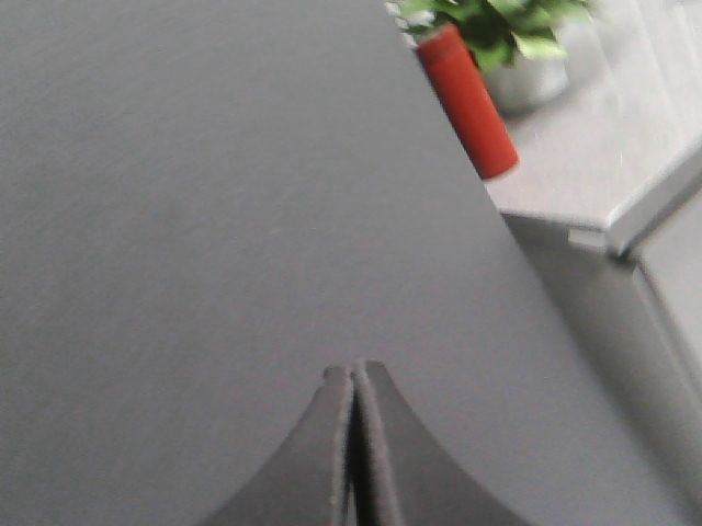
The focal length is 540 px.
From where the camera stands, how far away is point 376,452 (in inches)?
3.10

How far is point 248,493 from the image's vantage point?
0.226 feet

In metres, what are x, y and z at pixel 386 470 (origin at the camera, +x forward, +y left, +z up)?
(0.074, -0.004, -0.030)

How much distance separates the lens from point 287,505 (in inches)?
2.57

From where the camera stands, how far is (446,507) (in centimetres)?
6.4

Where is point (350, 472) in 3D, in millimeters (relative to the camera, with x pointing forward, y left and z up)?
(88, 1, -36)

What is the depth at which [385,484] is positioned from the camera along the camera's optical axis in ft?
0.230

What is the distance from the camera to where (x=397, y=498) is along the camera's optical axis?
66mm

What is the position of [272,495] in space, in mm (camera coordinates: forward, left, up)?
(68, 10, -31)

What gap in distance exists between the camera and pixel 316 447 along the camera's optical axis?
0.080 meters

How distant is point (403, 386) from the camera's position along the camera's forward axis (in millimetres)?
306

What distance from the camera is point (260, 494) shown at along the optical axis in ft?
0.224
